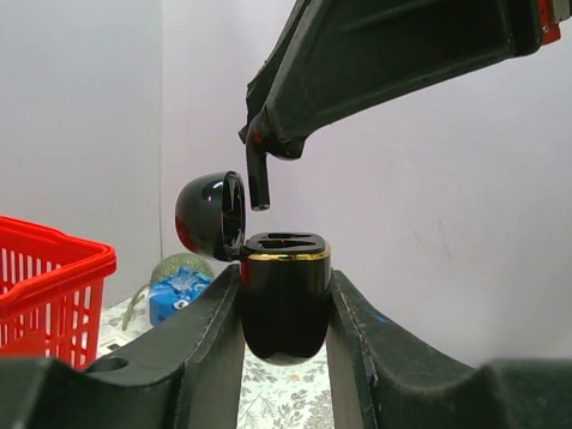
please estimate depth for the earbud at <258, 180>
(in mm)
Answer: 146
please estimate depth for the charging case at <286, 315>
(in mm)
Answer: 120
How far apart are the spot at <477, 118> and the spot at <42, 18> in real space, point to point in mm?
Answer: 673
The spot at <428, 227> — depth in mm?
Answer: 770
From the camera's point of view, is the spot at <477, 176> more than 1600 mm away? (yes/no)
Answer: No
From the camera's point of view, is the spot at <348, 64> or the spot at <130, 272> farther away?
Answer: spot at <130, 272>
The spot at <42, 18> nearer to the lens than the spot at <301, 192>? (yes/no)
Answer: Yes
